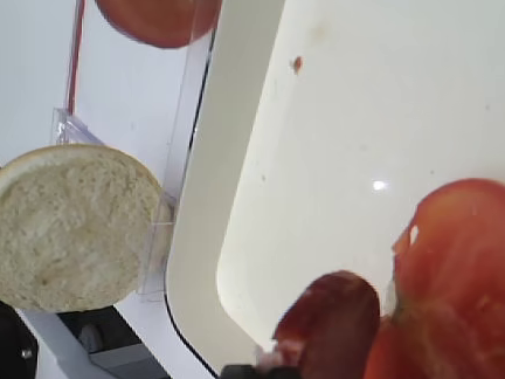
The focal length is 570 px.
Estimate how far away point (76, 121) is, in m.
0.378
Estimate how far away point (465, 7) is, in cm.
17.2
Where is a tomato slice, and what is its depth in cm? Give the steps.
Pixel: (164, 19)
Opposite edges: (108, 19), (216, 19)
Span in the image = 216 - 108 = 108 px
Real span ≈ 4.3 cm
Distance from the camera = focal length · real span / span in the image = 570 · 4.3 / 108 = 22.7 cm
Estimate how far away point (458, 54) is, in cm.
17.5
